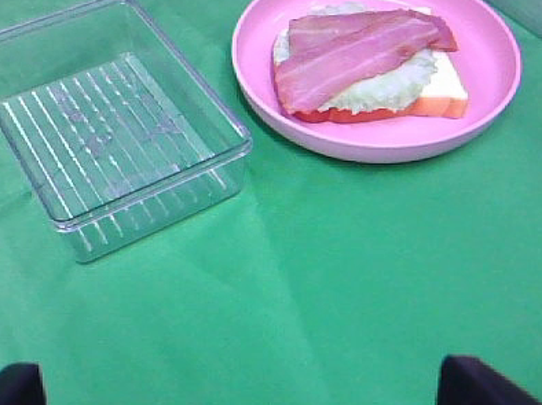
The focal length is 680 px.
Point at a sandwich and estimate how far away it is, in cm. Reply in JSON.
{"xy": [352, 63], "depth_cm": 49.1}
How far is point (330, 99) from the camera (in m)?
0.480
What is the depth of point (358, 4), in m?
0.549
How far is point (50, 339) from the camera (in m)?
0.395
